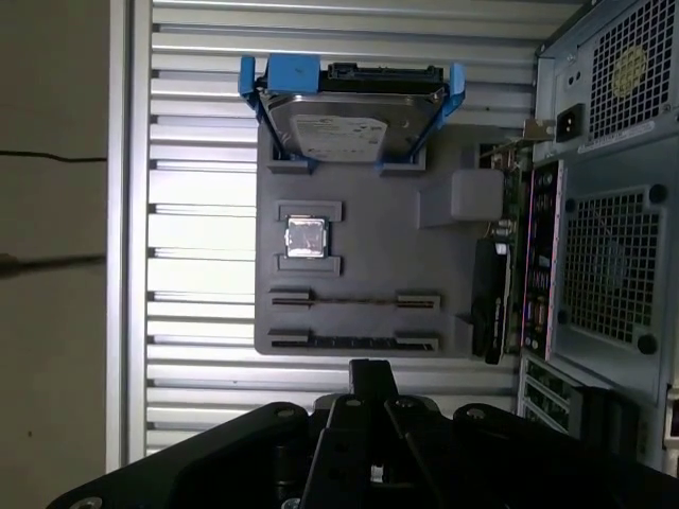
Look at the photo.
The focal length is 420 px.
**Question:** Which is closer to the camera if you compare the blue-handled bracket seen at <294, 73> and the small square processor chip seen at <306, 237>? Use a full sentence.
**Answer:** Of the blue-handled bracket seen at <294, 73> and the small square processor chip seen at <306, 237>, the camera is closer to the blue-handled bracket.

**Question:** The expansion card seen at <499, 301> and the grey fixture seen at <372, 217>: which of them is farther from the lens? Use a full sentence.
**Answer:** Of the expansion card seen at <499, 301> and the grey fixture seen at <372, 217>, the one sitting further away is the grey fixture.

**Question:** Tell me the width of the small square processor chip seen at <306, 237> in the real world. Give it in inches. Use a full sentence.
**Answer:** The small square processor chip seen at <306, 237> has a width of 1.4in.

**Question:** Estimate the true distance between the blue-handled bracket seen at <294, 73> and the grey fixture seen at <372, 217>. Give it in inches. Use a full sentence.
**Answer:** From the blue-handled bracket seen at <294, 73> to the grey fixture seen at <372, 217> it is 6.8in.

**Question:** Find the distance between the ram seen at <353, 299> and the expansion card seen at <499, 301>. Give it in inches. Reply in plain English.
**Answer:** Straight-line distance, the ram seen at <353, 299> to the expansion card seen at <499, 301>: 4.8in.

